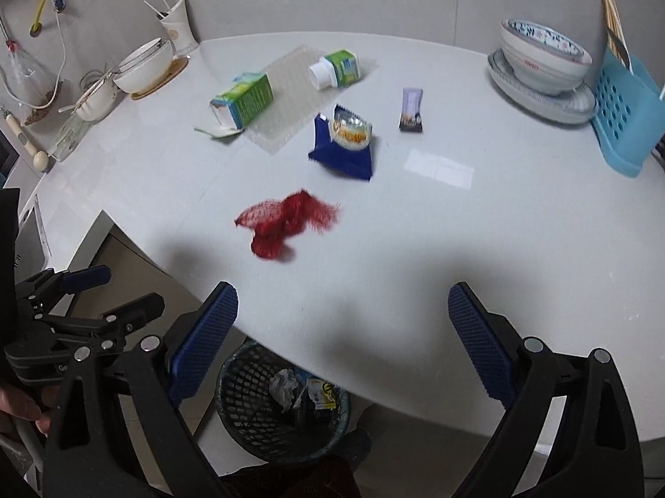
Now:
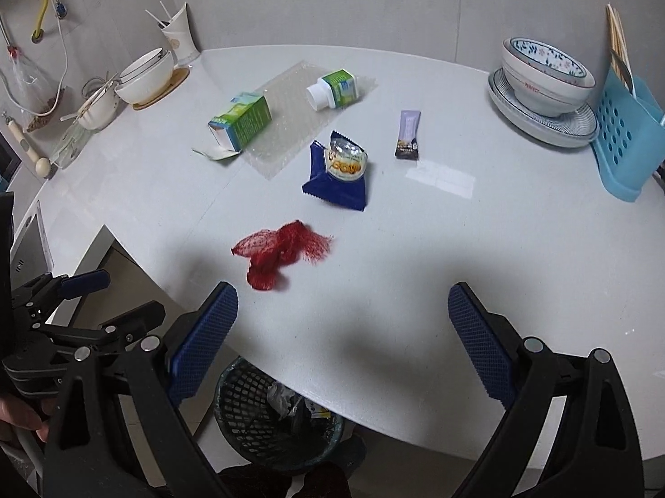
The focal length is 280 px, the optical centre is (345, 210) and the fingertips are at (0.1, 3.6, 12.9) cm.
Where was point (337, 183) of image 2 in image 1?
[343, 152]
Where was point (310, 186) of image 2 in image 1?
[316, 155]
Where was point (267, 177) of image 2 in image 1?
[270, 152]
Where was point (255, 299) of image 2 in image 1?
[259, 271]
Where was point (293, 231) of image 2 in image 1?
[298, 200]
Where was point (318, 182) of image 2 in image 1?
[324, 151]
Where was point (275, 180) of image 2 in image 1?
[278, 155]
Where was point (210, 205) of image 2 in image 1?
[212, 182]
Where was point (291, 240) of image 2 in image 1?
[297, 209]
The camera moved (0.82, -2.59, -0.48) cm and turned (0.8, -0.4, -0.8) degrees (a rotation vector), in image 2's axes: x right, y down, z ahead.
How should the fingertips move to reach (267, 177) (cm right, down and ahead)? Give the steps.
In image 1: (270, 152)
Lens distortion: too large to triangulate
Depth by eye ≈ 32.6 cm
Right of the camera ≈ -9.3 cm
Down from the camera ≈ -4.0 cm
From the fingertips = (right, down, depth) − fingertips = (-9.3, -4.0, 32.6) − (0.1, 3.6, 12.9) = (-9.4, -7.6, 19.7) cm
Is that point where the fingertips would close? no
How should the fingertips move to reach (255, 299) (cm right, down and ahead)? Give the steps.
In image 1: (259, 271)
Lens distortion: too large to triangulate
Depth by eye ≈ 24.2 cm
Right of the camera ≈ -8.4 cm
Down from the camera ≈ 8.2 cm
From the fingertips = (right, down, depth) − fingertips = (-8.4, 8.2, 24.2) − (0.1, 3.6, 12.9) = (-8.5, 4.6, 11.3) cm
Is that point where the fingertips would close? no
